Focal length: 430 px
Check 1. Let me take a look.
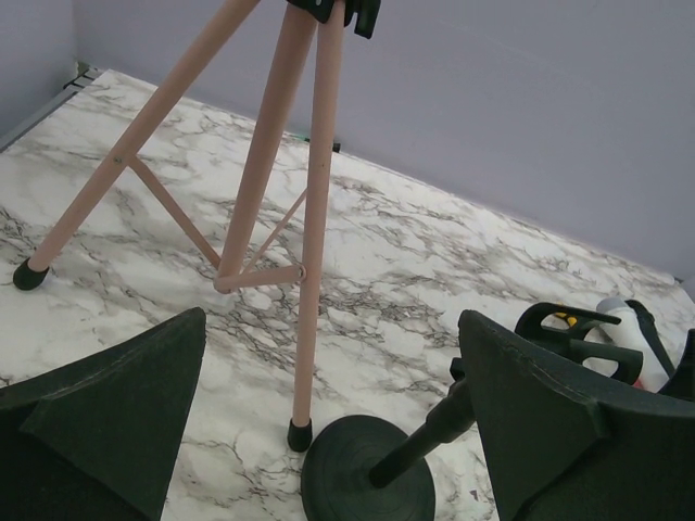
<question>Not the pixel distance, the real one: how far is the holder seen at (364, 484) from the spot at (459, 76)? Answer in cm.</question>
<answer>around 56.6 cm</answer>
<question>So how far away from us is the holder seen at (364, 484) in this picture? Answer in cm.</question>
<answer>around 32.2 cm</answer>
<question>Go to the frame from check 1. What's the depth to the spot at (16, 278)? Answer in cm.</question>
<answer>around 33.6 cm</answer>
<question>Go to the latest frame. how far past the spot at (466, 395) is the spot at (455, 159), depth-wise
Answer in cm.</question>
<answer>around 48.6 cm</answer>
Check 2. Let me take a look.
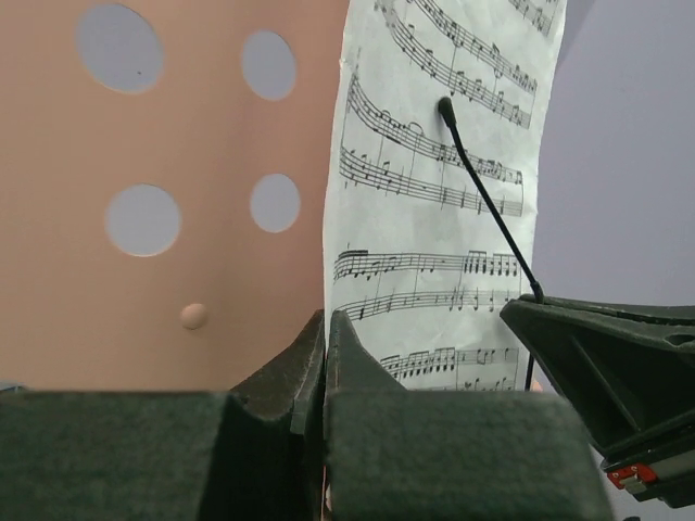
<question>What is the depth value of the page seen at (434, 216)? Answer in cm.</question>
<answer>around 19.0 cm</answer>
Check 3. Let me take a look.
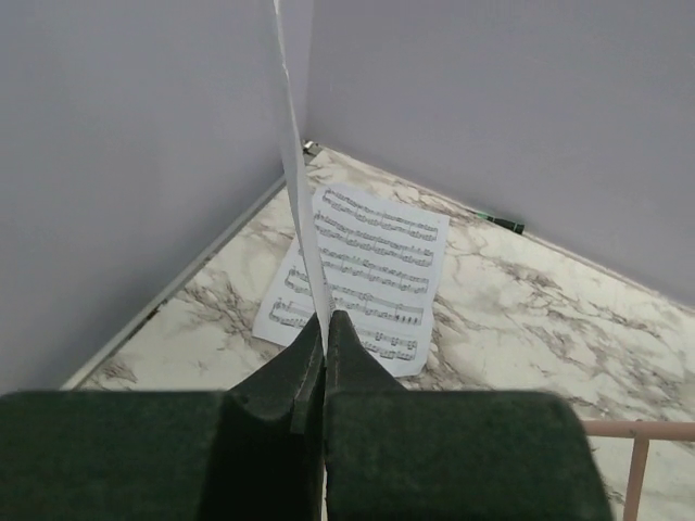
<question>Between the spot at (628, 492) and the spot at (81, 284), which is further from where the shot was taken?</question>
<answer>the spot at (81, 284)</answer>
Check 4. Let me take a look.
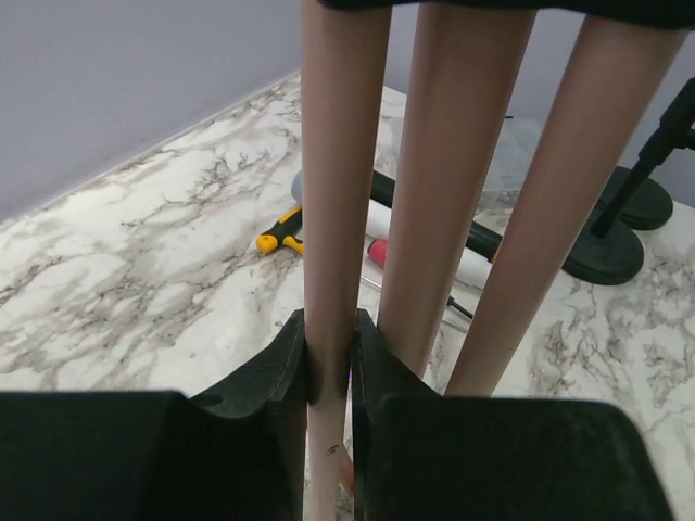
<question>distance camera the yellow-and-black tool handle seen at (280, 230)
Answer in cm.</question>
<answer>around 42.9 cm</answer>
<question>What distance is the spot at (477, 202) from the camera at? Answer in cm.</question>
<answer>around 9.5 cm</answer>
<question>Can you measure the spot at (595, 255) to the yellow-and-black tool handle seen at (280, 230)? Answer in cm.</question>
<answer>around 32.9 cm</answer>
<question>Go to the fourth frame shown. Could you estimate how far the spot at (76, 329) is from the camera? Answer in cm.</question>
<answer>around 35.2 cm</answer>
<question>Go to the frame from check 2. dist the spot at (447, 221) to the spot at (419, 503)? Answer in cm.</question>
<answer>around 17.7 cm</answer>
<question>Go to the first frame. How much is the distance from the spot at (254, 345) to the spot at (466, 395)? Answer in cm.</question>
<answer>around 21.9 cm</answer>
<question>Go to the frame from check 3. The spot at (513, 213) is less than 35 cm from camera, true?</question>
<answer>no</answer>
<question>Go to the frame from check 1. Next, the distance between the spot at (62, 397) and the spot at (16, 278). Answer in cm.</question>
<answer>around 33.9 cm</answer>
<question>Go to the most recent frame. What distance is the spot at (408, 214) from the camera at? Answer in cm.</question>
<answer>around 9.6 cm</answer>
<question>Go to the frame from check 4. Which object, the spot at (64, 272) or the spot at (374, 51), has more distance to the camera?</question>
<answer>the spot at (64, 272)</answer>
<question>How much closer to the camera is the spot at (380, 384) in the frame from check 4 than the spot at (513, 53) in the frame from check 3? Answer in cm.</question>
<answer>44.9 cm</answer>
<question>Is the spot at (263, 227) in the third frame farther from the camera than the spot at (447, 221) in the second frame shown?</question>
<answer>yes</answer>
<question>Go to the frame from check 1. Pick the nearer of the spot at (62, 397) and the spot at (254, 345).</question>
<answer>the spot at (62, 397)</answer>
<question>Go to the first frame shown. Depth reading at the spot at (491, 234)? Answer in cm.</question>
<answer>around 70.3 cm</answer>
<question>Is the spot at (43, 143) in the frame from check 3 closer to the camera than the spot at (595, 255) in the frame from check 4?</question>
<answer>yes</answer>
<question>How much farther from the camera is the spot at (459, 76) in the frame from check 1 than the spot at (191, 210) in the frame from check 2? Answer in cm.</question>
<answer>50.7 cm</answer>
